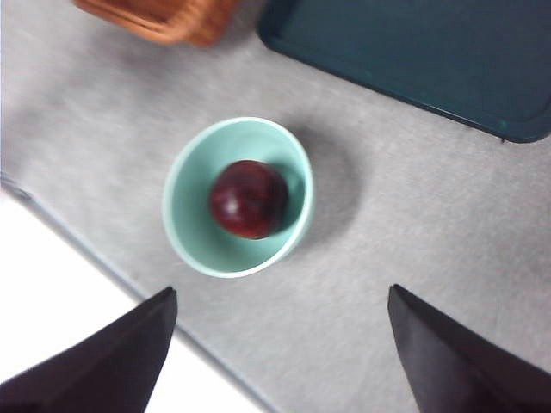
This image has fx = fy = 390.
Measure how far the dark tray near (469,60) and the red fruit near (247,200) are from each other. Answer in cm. 19.6
